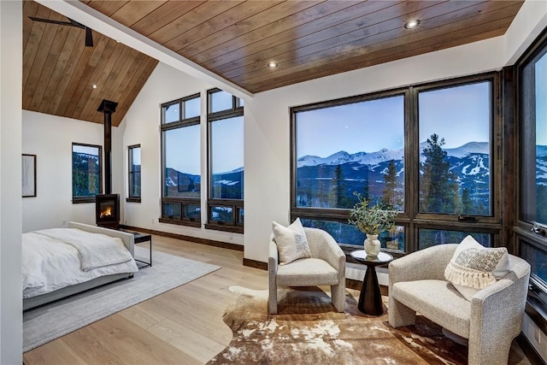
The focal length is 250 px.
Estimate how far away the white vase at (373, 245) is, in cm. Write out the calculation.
Edges: (372, 234), (372, 257)
True size ≈ 24.1 cm
Size in the image = 257 - 234 = 23 px
Distance from the camera = focal length * true size / size in the image = 250 * 24.1 / 23 = 262.0 cm
